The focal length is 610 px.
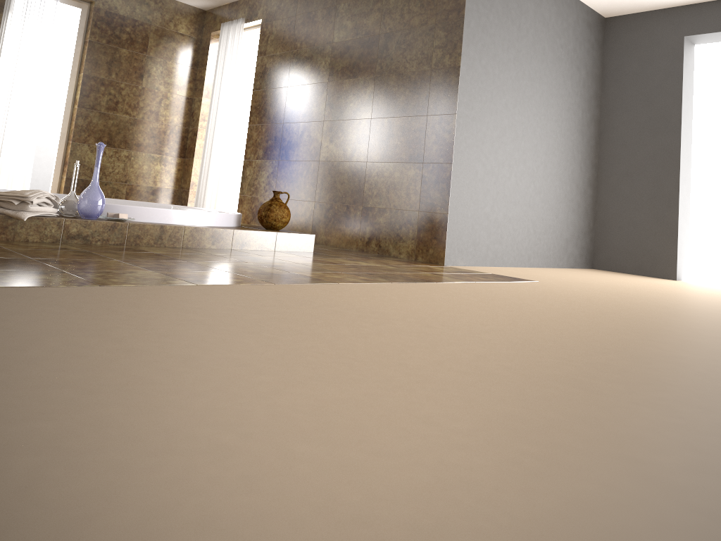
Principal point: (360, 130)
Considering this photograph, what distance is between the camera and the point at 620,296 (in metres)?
3.31

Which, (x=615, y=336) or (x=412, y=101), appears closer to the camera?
(x=615, y=336)

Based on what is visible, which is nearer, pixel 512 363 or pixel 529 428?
pixel 529 428

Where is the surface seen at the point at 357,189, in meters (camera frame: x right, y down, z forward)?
(-0.03, 0.48, 4.95)

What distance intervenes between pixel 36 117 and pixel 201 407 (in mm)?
5811

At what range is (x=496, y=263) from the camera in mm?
4666

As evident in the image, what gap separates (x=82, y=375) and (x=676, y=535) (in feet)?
2.80

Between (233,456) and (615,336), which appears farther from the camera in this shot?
(615,336)

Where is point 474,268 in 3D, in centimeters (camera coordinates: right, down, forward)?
(79, 96, 424)

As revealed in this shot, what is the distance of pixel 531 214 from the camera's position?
5.05m

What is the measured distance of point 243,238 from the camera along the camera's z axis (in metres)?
3.80

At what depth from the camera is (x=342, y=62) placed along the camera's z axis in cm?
534

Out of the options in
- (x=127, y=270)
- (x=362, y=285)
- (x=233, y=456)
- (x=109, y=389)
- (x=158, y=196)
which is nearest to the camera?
(x=233, y=456)

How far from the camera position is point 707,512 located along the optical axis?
2.33 feet

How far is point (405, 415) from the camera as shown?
37.3 inches

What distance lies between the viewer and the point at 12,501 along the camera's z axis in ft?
1.89

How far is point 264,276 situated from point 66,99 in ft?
15.2

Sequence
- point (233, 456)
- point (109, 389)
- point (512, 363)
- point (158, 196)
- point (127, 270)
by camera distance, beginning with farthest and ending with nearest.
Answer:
point (158, 196) > point (127, 270) > point (512, 363) > point (109, 389) > point (233, 456)

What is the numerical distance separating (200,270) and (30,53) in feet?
14.4

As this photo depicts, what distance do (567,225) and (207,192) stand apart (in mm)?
3640

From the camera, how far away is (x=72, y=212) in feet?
10.6

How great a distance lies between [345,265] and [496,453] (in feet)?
8.73

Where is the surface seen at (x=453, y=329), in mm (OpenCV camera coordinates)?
(269, 572, 1751)
